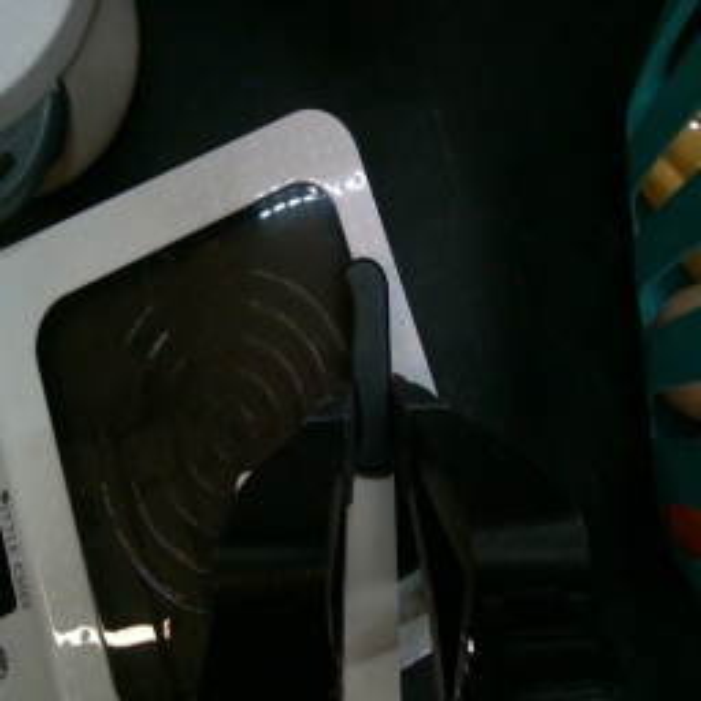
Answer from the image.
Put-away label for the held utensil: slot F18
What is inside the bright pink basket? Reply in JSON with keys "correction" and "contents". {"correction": "The basket is teal, not bright pink", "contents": "yellow, peach and red items"}
distance from camera to the stove @ [297, 162]? Tell me briefly. It's about 16.7 cm away.
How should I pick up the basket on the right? Hold it firmly by its sides and keep it level so nothing spills out.
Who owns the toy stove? The photo can't show who owns it.
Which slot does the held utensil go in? Slot F18
How far does the camera sit from the surface at [179, 102]? Tell me briefly. 18.9 cm, roughly.
For this image, determine the depth of the surface at [458, 176]. Tell me briefly. The camera is 18.9 cm from the surface at [458, 176].
